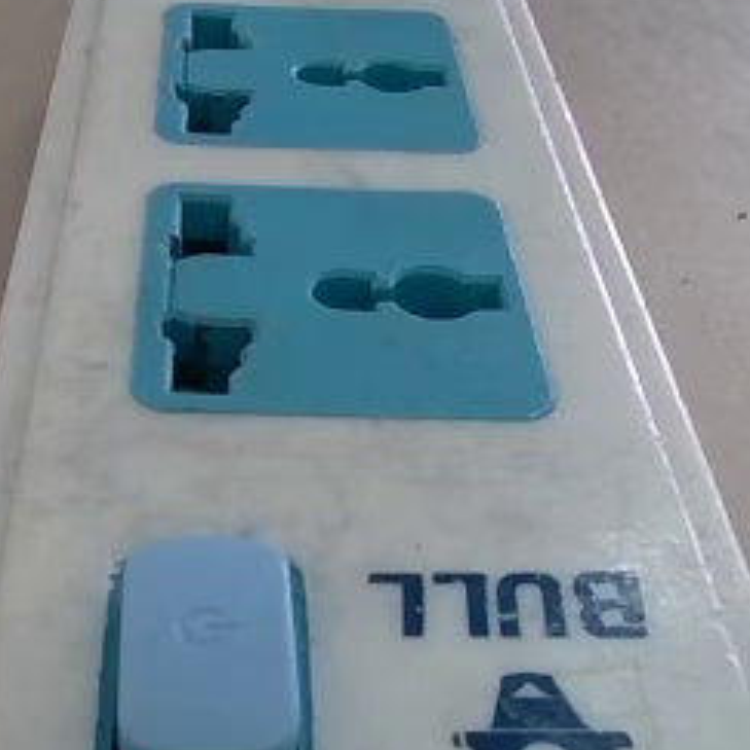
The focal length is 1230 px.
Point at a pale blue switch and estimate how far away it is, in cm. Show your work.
Location: (211, 621)
Endpoints: (115, 666), (300, 666)
Span in pixels = 300 - 115 = 185 px
Actual span ≈ 1.1 cm
Distance from the camera = focal length × actual span / span in pixels = 1230 × 1.1 / 185 = 7.3 cm
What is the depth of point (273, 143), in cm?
11.9
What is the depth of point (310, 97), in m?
0.126
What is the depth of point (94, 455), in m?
0.089
